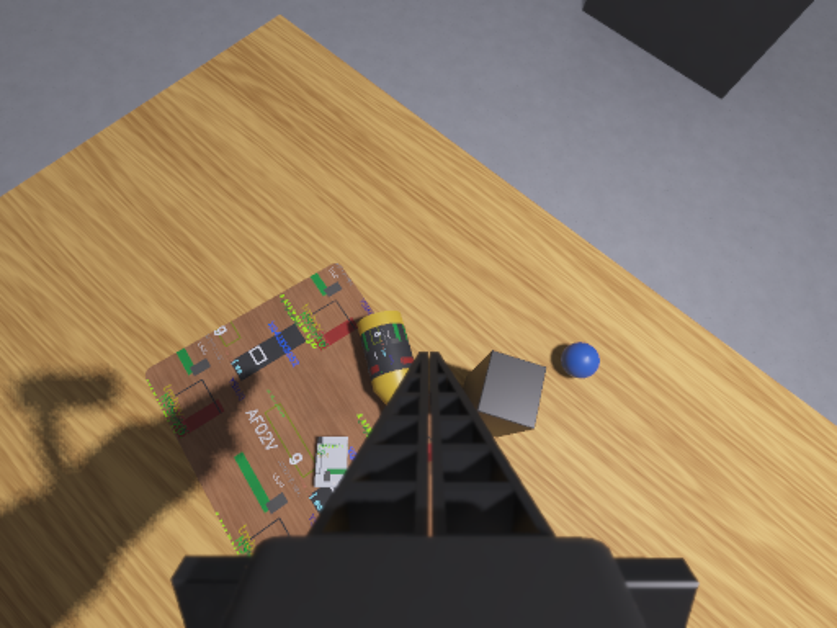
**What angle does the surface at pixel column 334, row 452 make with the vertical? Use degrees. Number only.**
90

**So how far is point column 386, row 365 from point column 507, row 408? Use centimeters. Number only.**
13.9

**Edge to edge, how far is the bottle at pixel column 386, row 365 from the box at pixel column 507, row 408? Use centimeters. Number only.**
4.3

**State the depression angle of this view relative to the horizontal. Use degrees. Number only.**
70

